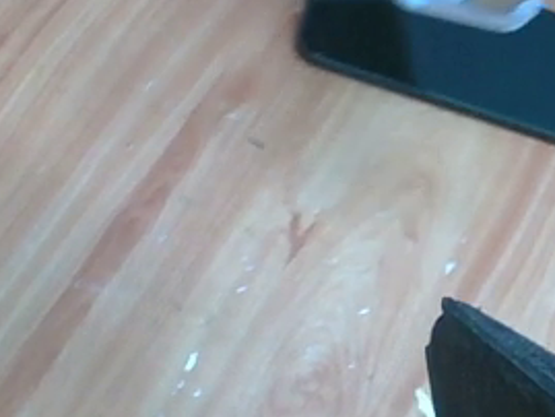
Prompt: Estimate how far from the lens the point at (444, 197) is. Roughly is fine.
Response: 42 centimetres

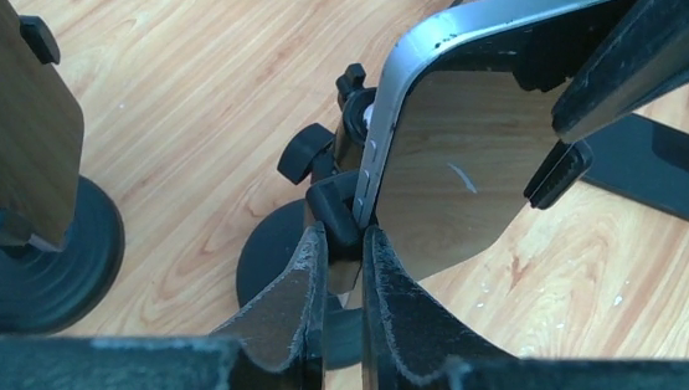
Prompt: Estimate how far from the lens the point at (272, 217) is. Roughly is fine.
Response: 36 centimetres

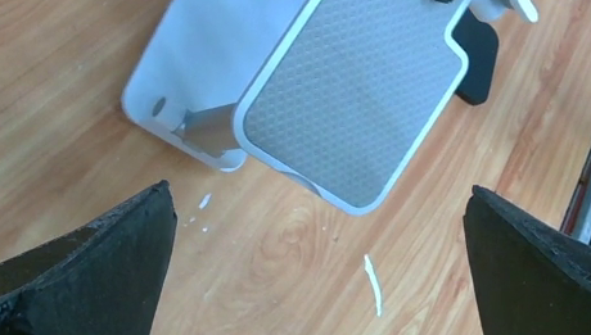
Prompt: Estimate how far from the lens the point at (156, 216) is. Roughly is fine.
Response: 13 centimetres

